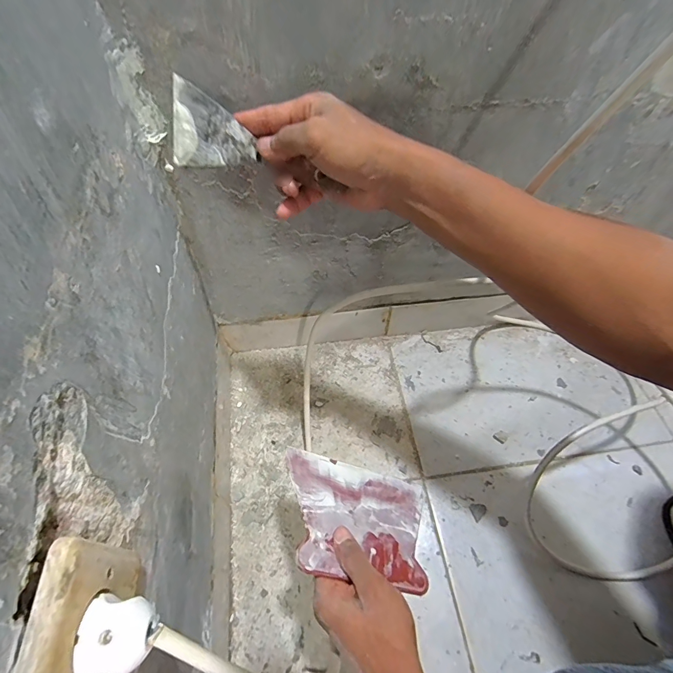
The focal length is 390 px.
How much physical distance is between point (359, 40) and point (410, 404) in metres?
0.49

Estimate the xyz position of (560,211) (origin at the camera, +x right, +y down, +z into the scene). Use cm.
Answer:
(16.0, -8.9, 27.6)

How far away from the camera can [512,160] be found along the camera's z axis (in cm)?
44.5

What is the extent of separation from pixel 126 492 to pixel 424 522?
41.6cm

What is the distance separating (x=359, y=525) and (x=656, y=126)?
0.55m

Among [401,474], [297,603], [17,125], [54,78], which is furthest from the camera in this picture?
[401,474]

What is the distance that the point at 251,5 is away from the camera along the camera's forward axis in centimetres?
30.7

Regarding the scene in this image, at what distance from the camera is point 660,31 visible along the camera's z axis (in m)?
0.36

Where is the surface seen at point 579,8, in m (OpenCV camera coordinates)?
(0.209, -0.282, 0.334)

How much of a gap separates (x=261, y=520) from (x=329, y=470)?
0.634 ft

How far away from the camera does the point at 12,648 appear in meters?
0.15

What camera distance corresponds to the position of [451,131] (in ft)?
1.35

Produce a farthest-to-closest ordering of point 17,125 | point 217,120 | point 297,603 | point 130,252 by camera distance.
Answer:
point 297,603 > point 217,120 > point 130,252 > point 17,125

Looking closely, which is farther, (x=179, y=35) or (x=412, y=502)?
(x=412, y=502)

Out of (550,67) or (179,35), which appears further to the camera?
(550,67)

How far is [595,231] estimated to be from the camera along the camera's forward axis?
26.6 centimetres

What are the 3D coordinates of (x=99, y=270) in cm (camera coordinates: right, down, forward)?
(-15.7, -4.4, 25.7)

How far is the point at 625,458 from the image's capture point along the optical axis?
583mm

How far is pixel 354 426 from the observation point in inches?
24.55

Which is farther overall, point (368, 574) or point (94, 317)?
point (368, 574)

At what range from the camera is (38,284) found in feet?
0.64

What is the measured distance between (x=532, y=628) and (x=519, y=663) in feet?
0.13

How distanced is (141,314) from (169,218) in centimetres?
14.6
